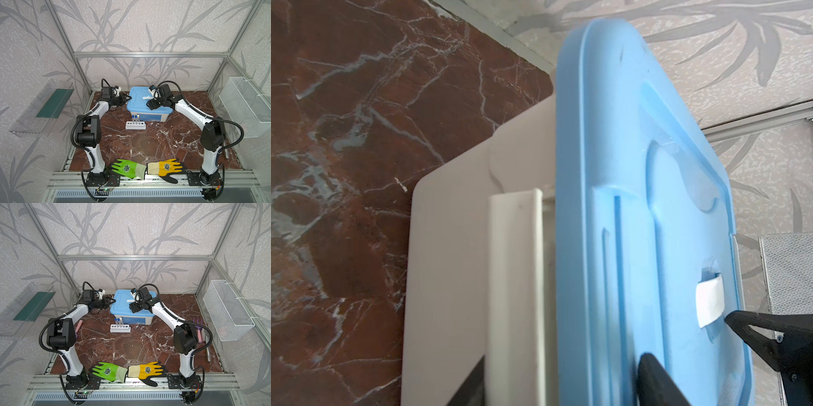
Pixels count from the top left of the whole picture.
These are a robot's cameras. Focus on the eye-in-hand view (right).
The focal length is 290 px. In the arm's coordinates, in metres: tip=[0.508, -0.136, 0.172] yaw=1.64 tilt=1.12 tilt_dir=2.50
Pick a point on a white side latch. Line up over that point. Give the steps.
White side latch: at (516, 284)
Going straight down, the gripper lands at: (566, 372)
Error right in the image ≈ -0.023 m
Error up in the image ≈ 0.026 m
Image right, in the arm's axes = (cos(yaw), sin(yaw)) = (cos(1.64), sin(1.64)) = (-0.069, 0.998)
Image up, in the arm's axes = (-sin(yaw), cos(yaw)) = (-0.998, -0.069)
Move = error right × image right + error up × image up = -0.023 × (-0.069, 0.998) + 0.026 × (-0.998, -0.069) = (-0.024, -0.025) m
New position = tip + move = (0.508, -0.136) + (-0.024, -0.025) = (0.484, -0.161) m
Distance to move = √((-0.024)² + (-0.025)²) = 0.035 m
Already lined up (within 0.02 m)? 0.035 ≥ 0.02, so no
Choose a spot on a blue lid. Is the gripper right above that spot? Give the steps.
Blue lid: at (626, 175)
Going straight down, the gripper lands at: (566, 372)
Error right in the image ≈ 0.002 m
Error up in the image ≈ 0.060 m
Image right, in the arm's axes = (cos(yaw), sin(yaw)) = (cos(1.64), sin(1.64)) = (-0.069, 0.998)
Image up, in the arm's axes = (-sin(yaw), cos(yaw)) = (-0.998, -0.069)
Move = error right × image right + error up × image up = 0.002 × (-0.069, 0.998) + 0.060 × (-0.998, -0.069) = (-0.060, -0.002) m
New position = tip + move = (0.508, -0.136) + (-0.060, -0.002) = (0.448, -0.138) m
Distance to move = √((-0.060)² + (-0.002)²) = 0.060 m
Lined up (within 0.02 m)? 0.060 ≥ 0.02, so no
